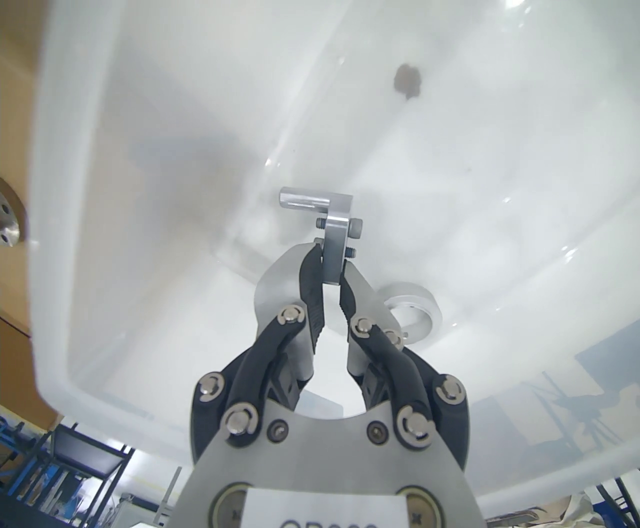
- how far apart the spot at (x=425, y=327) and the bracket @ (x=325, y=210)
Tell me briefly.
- About 11.0 centimeters.
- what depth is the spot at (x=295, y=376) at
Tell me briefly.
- The depth is 9.4 centimeters.
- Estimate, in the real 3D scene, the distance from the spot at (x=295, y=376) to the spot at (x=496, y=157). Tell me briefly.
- The distance is about 14.0 centimeters.
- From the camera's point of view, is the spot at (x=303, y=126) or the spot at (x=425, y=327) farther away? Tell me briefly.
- It would be the spot at (x=425, y=327).
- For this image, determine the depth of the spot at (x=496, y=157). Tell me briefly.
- Somewhere near 11.4 centimeters.
